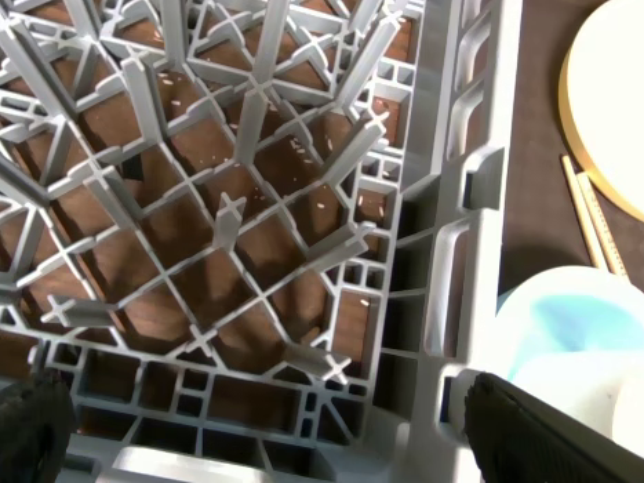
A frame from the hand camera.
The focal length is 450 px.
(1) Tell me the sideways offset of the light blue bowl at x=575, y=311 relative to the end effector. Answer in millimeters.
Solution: Right 170 millimeters
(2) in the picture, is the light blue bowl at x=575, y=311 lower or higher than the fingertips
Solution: Higher
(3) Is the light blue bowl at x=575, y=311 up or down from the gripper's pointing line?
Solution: Down
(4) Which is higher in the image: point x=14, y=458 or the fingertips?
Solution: The fingertips
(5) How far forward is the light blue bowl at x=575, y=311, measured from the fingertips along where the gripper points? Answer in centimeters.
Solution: 13.1 centimeters
